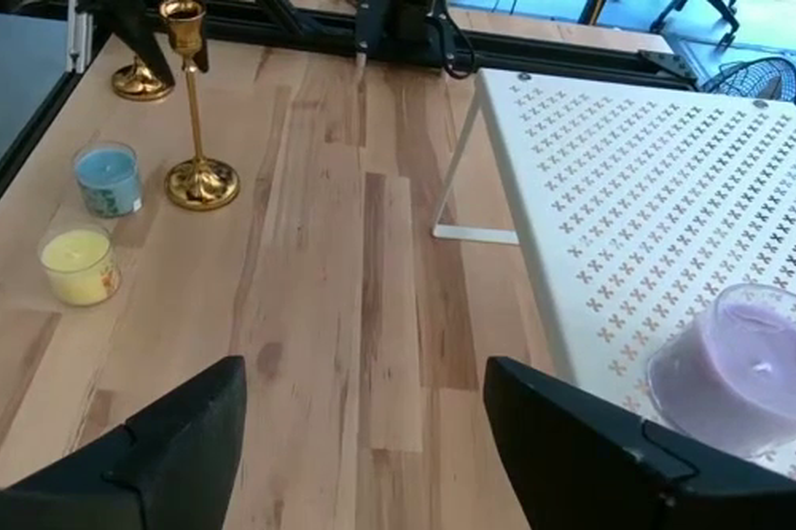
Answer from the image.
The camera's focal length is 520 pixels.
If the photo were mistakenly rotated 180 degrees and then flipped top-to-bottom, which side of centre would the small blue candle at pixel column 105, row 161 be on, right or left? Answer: Right.
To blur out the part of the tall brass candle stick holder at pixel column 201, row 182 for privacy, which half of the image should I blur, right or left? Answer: Left.
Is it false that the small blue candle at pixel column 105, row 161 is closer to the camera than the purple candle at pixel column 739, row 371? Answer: Yes.
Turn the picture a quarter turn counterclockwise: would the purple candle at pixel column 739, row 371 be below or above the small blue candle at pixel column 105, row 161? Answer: Above.
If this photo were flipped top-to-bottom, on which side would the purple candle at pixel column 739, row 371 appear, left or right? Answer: Right.
